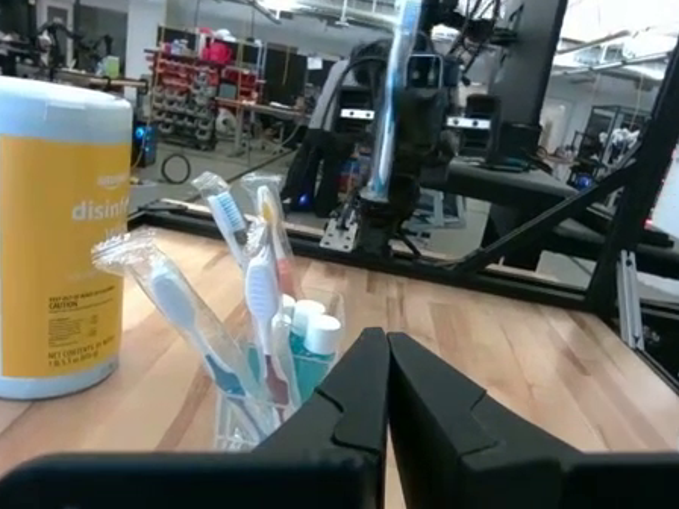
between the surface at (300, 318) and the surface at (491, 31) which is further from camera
the surface at (491, 31)
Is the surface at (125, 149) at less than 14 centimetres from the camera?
no
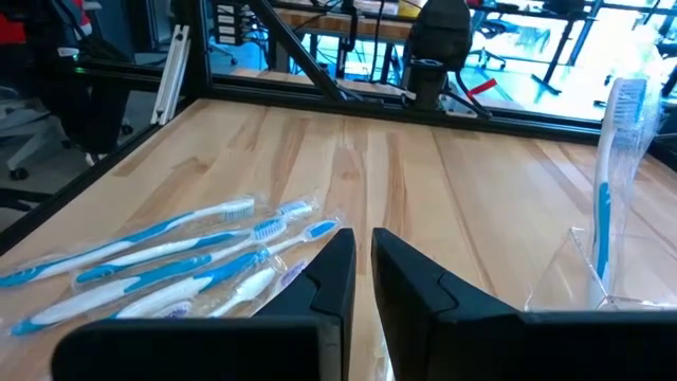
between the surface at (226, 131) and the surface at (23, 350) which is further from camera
the surface at (226, 131)
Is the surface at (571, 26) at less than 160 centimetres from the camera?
no
